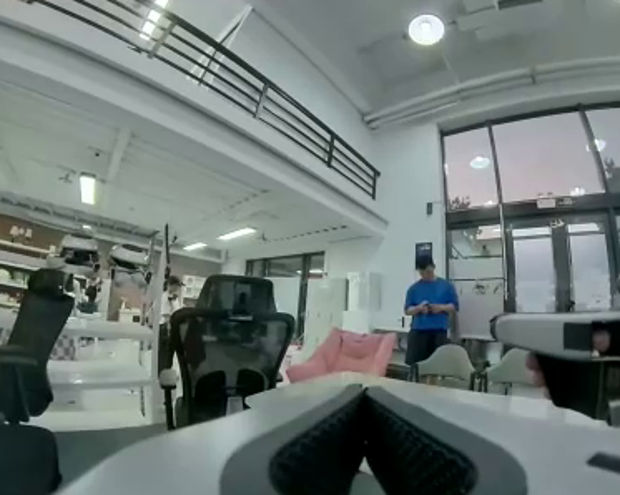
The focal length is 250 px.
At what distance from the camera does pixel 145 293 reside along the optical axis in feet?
6.626

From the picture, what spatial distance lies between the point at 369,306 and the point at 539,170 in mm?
3542

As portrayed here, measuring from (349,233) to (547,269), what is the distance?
3350 millimetres

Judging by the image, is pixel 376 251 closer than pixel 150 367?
No

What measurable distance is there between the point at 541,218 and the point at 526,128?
5.585 feet

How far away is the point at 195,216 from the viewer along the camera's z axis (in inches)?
178.67

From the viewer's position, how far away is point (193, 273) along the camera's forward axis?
5.920 m

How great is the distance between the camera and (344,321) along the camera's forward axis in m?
3.952

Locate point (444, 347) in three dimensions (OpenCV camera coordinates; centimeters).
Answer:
(113.9, 87.0, 186.2)

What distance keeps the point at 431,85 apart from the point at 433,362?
15.852ft

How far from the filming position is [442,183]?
3.779 meters

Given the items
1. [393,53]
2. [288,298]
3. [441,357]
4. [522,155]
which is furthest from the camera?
[288,298]

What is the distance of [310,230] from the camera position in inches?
200.66

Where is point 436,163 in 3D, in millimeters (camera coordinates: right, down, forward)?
(2080, -1473, 3845)

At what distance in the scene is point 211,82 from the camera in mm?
2465

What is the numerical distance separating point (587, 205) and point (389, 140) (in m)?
3.597

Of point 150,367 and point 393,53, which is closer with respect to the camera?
point 150,367

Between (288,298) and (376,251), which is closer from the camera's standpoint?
(376,251)

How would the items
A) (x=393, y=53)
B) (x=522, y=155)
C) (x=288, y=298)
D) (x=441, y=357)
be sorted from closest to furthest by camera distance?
(x=441, y=357)
(x=522, y=155)
(x=393, y=53)
(x=288, y=298)

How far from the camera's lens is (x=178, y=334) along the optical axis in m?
0.925

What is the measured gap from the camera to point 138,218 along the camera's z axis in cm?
466.2

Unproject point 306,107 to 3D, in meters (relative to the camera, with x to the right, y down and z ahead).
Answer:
(-0.103, -2.048, 3.514)

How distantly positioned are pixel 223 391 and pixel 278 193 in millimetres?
2500
